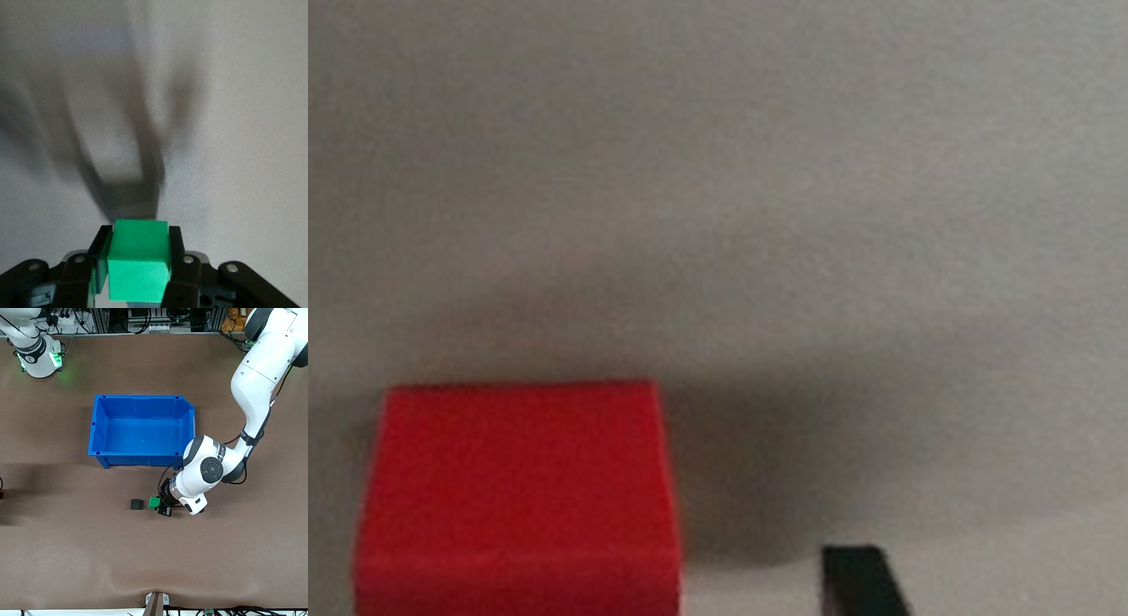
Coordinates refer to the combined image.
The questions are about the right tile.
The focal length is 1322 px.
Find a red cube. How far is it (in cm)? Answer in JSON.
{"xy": [520, 590], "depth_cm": 14.1}
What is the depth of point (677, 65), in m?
0.156
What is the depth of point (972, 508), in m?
0.180
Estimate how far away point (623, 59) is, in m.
0.156
